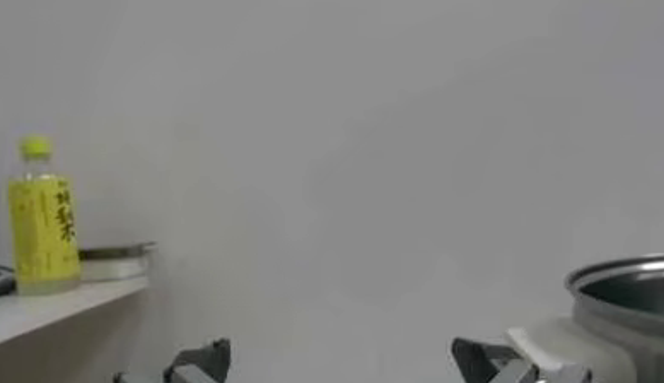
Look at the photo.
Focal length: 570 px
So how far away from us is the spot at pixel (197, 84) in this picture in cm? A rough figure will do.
74

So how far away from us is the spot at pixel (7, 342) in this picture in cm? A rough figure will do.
76

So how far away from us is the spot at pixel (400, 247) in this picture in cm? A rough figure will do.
71

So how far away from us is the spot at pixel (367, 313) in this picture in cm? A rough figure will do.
71

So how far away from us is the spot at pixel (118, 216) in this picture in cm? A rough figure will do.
76

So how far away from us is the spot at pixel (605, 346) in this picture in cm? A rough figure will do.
28

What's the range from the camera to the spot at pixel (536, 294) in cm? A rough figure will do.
69

